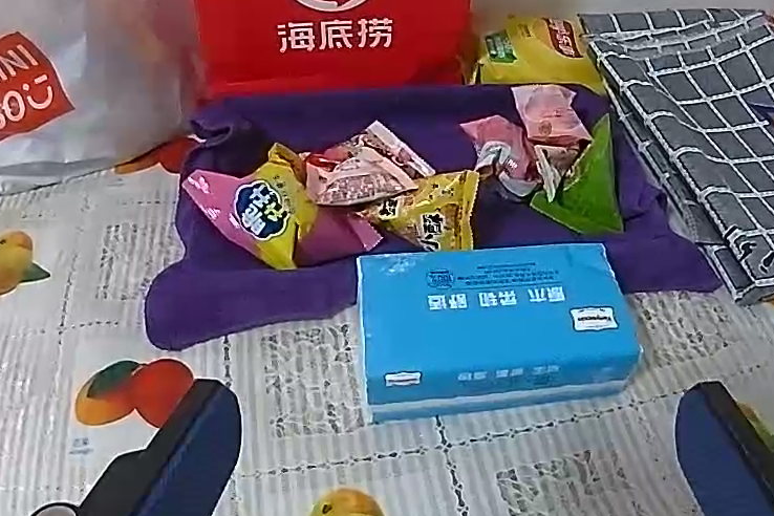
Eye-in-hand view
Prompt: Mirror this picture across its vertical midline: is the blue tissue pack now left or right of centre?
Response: left

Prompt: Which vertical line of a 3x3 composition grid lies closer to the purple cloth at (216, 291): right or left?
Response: left

